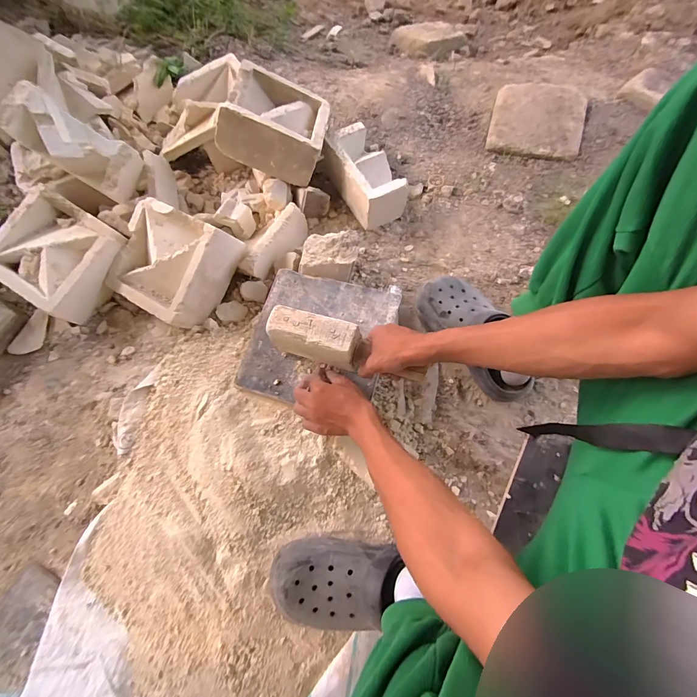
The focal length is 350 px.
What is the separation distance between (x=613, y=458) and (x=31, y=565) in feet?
2.858

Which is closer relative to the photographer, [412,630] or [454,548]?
[454,548]

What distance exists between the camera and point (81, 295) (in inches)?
26.40

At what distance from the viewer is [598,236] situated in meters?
0.383

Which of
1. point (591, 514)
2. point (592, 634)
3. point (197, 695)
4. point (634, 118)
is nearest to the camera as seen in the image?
point (592, 634)

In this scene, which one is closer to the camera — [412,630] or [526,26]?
[412,630]

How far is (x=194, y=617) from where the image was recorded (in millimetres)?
521

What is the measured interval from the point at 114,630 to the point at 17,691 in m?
0.143

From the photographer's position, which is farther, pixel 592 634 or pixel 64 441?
pixel 64 441

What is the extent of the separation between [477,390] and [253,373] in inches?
16.37

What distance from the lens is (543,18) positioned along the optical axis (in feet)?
4.225

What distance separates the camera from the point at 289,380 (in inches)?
24.26

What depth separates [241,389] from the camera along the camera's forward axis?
0.630 m

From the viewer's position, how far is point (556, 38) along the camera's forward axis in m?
1.217

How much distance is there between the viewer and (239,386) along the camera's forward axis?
63.1cm

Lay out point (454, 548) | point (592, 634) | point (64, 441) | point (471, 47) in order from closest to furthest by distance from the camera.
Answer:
point (592, 634), point (454, 548), point (64, 441), point (471, 47)

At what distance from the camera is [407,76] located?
0.957 metres

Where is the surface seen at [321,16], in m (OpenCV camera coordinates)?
(-0.106, -1.297, 1.377)

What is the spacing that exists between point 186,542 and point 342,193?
2.474 feet

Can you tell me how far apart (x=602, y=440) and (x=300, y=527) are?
1.421 feet

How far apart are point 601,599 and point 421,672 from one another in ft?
0.444

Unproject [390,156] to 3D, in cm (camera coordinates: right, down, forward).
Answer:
(10.3, -46.7, 85.6)

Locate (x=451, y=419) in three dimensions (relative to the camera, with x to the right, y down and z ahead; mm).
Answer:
(189, 131, 648)
